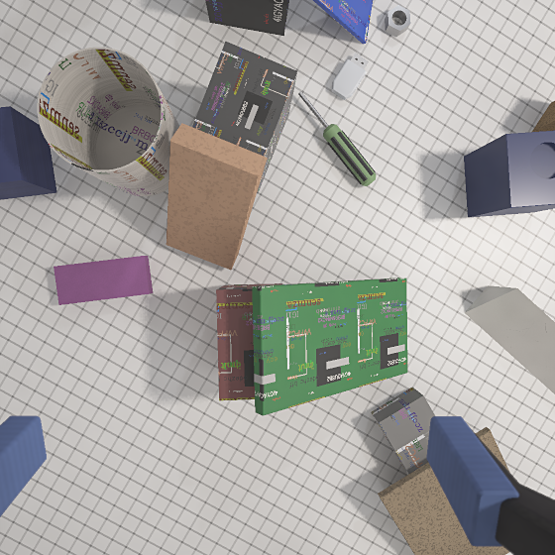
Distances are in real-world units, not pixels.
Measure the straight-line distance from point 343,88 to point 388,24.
Roughly 3 inches
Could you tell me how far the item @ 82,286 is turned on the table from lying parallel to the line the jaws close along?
Roughly 7°
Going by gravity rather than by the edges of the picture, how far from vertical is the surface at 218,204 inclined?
Roughly 35°
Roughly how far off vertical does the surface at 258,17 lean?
Roughly 0°
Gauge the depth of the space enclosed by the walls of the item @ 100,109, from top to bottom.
Roughly 4 inches
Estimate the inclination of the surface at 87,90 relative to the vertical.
Roughly 0°
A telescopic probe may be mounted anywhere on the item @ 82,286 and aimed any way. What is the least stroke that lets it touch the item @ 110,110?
Roughly 2 inches
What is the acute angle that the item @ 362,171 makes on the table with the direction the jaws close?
Roughly 51°
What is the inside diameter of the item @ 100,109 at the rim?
Roughly 3 inches
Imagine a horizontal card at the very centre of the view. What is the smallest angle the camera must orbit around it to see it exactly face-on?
Roughly 3°
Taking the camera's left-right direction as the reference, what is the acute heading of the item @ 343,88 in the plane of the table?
Roughly 58°
